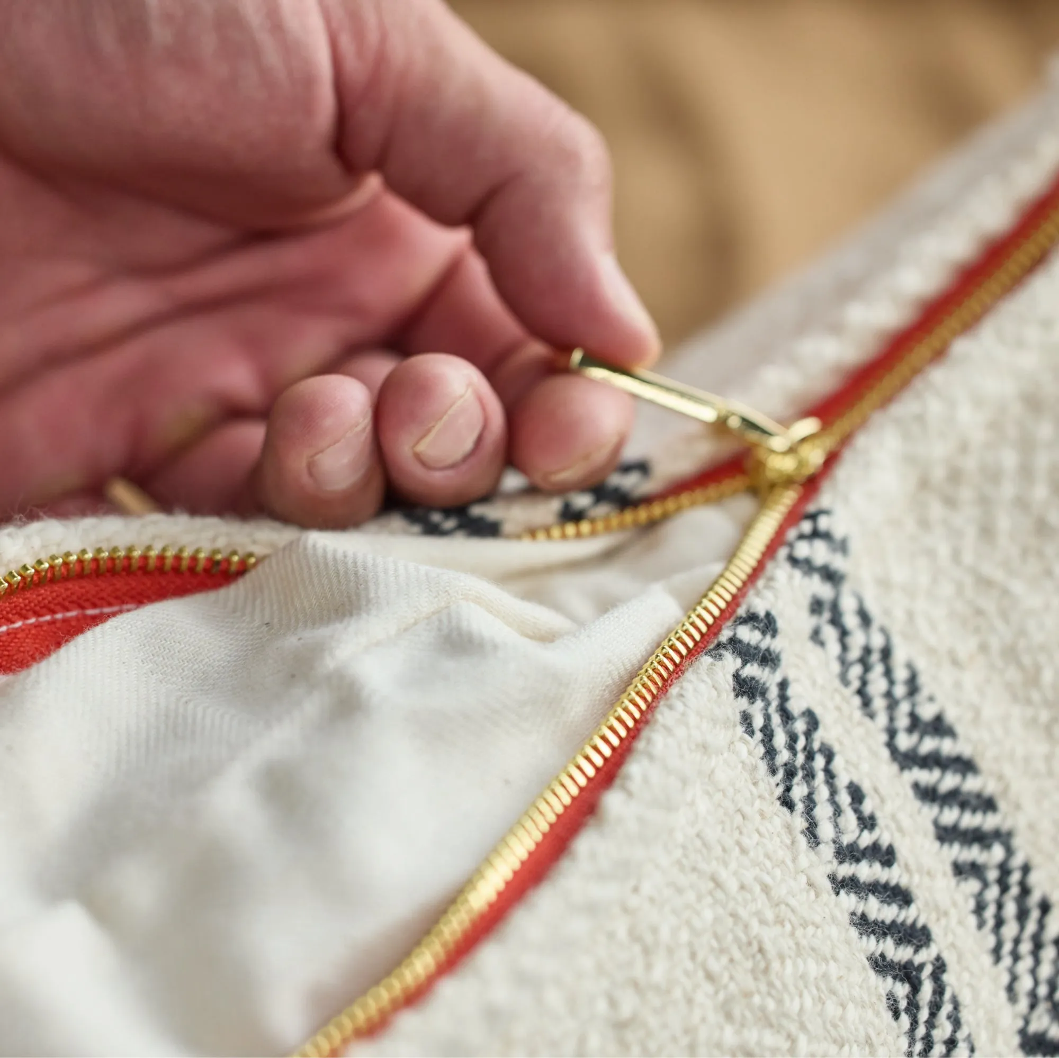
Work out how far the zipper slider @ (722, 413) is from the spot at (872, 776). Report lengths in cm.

5

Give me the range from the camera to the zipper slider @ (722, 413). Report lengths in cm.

23

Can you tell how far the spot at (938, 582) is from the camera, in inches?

9

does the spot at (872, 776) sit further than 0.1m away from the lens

Yes.

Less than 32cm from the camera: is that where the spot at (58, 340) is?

Yes.

